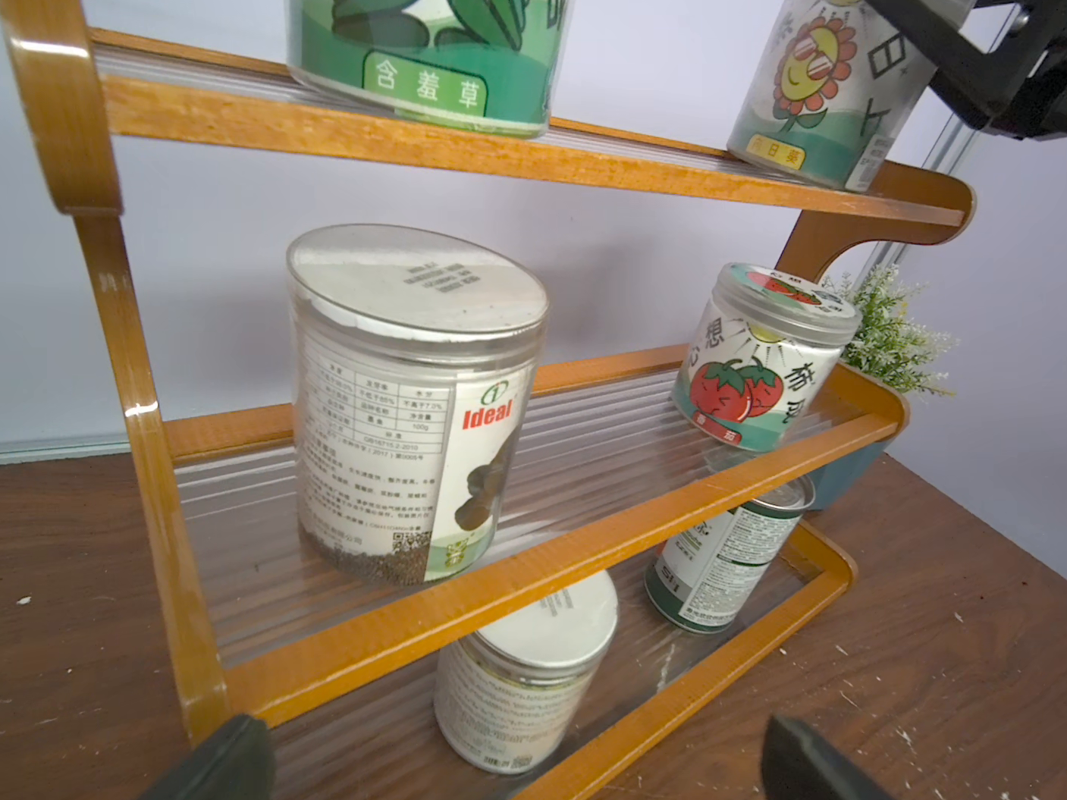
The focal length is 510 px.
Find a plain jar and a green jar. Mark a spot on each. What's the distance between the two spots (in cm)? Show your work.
Plain jar: pixel (409, 406), depth ≈ 15.1 cm
Green jar: pixel (434, 21), depth ≈ 12.4 cm
Offset across the image ≈ 8.7 cm
Depth offset = 15.1 − 12.4 = 2.7 cm
Straight-line distance = √(offset across the image² + depth offset²) = √(8.7² + 2.7²) = 9.1 cm
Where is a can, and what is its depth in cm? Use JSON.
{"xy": [717, 569], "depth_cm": 35.7}
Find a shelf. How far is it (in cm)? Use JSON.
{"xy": [567, 552], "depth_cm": 21.7}
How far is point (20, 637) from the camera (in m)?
0.307
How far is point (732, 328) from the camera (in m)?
0.302
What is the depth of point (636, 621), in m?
0.388
